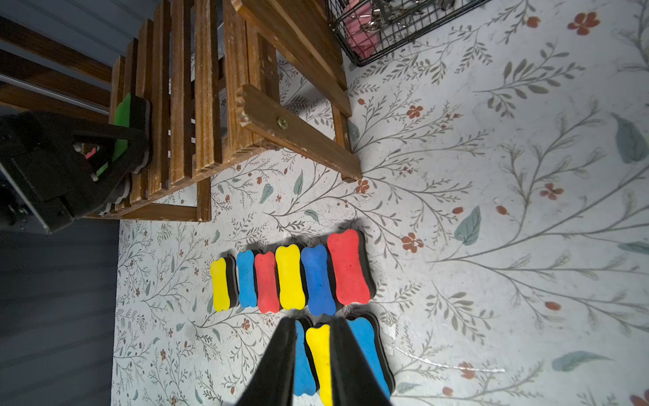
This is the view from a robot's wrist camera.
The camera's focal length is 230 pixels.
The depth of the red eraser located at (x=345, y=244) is 24.5 centimeters.
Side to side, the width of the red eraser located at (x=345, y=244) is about 3.6 centimeters.
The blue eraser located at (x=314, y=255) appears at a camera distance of 26.3 centimeters.
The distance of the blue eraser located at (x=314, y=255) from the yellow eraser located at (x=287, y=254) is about 4.1 centimeters.
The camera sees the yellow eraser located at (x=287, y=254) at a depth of 28.6 centimeters.
